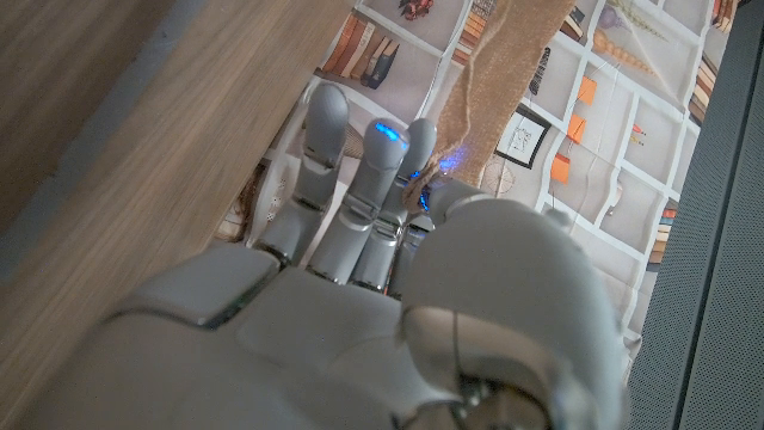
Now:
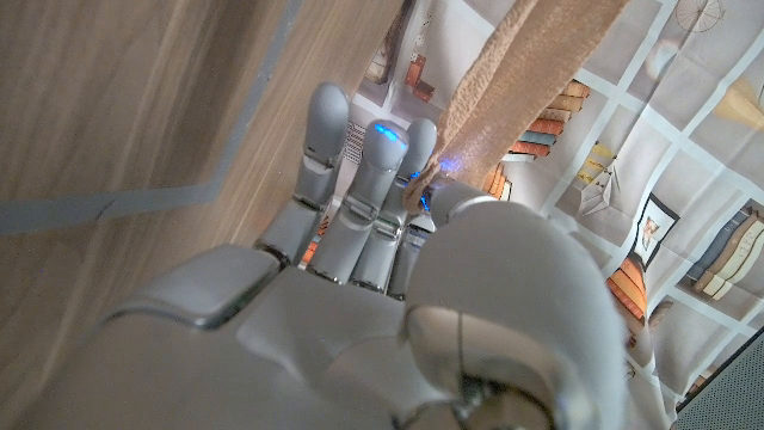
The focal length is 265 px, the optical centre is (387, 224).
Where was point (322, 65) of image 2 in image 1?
[112, 272]
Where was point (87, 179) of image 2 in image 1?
out of view
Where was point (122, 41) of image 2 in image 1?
out of view
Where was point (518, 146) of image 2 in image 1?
hidden
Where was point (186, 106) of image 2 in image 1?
out of view
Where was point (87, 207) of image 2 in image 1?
out of view
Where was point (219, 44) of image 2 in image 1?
out of view
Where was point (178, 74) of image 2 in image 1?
out of view
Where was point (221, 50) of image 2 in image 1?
out of view
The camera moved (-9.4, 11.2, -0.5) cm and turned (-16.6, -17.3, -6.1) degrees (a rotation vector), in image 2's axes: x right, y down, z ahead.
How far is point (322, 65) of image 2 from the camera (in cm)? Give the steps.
Match in image 1: (112, 272)
Lens distortion: small, but non-square pixels can throw off triangulation
Estimated depth ~ 31.8 cm
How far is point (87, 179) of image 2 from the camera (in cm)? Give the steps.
Match in image 1: out of view, so can't triangulate
Estimated depth ~ 15.0 cm
